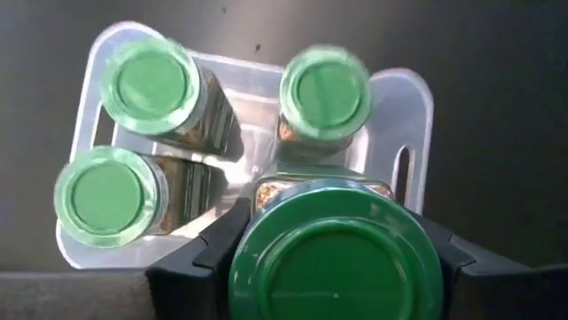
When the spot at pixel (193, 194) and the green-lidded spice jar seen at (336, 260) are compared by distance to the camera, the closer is the green-lidded spice jar seen at (336, 260).
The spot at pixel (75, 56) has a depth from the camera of 23.2 cm.
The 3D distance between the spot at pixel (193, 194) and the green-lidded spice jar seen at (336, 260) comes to 14.2 cm.
